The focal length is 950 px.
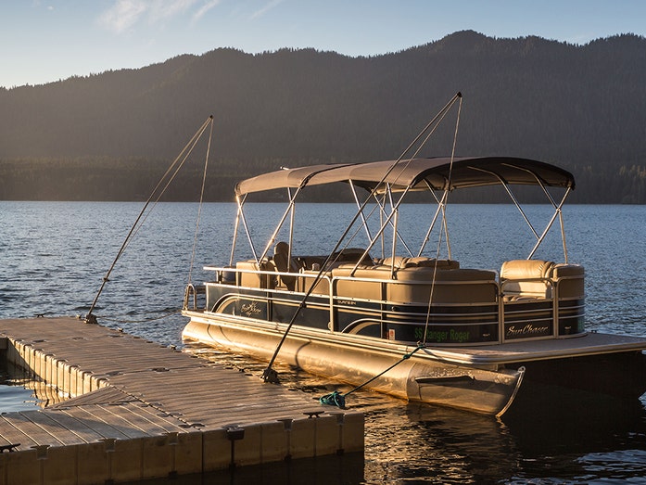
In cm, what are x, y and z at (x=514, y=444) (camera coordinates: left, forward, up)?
(-253, 1247, -267)

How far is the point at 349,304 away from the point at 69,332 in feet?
21.3

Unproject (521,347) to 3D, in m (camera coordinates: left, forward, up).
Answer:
(-2.88, 13.70, -1.52)

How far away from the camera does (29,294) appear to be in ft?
119

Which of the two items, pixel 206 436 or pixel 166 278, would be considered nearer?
pixel 206 436

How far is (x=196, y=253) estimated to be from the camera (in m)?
64.5

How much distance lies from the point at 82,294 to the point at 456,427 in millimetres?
26243

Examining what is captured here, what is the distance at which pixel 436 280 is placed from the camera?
45.6 ft

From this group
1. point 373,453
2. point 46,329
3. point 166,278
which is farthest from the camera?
point 166,278

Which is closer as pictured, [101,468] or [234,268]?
[101,468]

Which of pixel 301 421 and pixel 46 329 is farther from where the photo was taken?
pixel 46 329

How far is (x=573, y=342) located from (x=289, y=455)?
5425mm

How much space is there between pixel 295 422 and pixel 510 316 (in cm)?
458

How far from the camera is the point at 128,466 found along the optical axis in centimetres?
1000

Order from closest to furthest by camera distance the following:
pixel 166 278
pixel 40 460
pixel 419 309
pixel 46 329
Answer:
pixel 40 460 → pixel 419 309 → pixel 46 329 → pixel 166 278

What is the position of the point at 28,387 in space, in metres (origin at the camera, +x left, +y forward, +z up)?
(4.97, 16.24, -2.44)

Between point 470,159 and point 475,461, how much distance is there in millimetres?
4711

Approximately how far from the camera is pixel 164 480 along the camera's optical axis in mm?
10145

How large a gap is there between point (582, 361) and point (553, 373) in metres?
0.59

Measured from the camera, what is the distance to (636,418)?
14.2 m

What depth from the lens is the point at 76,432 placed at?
10305 mm

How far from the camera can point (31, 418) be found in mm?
10939

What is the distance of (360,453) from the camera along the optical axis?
11366 mm
